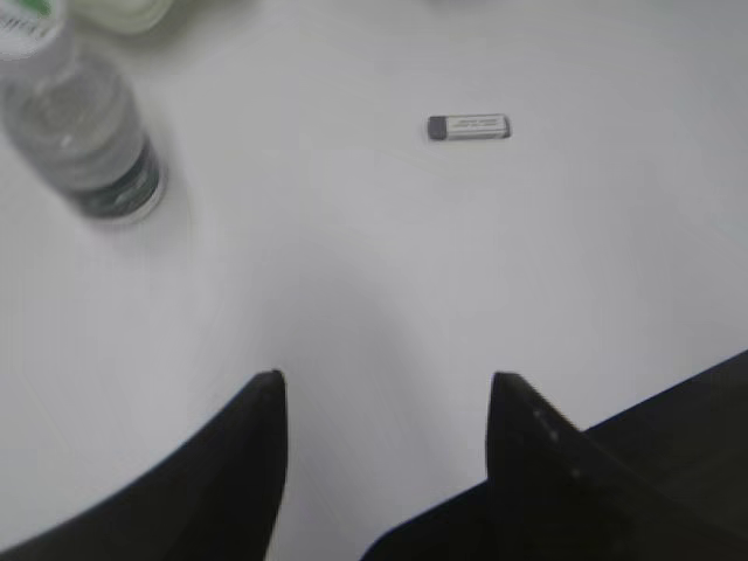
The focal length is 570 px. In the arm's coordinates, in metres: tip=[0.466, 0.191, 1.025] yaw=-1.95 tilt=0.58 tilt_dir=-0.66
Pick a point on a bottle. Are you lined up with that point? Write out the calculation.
Bottle: pixel (71, 117)
Where the gripper would land: (308, 388)
Gap right in the picture ≈ -0.114 m
Gap up in the picture ≈ 0.120 m
Picture right, in the arm's axes = (cos(yaw), sin(yaw)) = (cos(-1.95), sin(-1.95)) = (-0.370, -0.929)
Picture up, in the arm's axes = (-sin(yaw), cos(yaw)) = (0.929, -0.370)
Move = gap right · picture right + gap up · picture up = -0.114 · (-0.370, -0.929) + 0.120 · (0.929, -0.370) = (0.154, 0.062) m
New position = tip + move = (0.466, 0.191) + (0.154, 0.062) = (0.620, 0.253) m
Length of the move = √(0.154² + 0.062²) = 0.166 m
Lined up (within 0.02 m)? 0.166 ≥ 0.02, so no
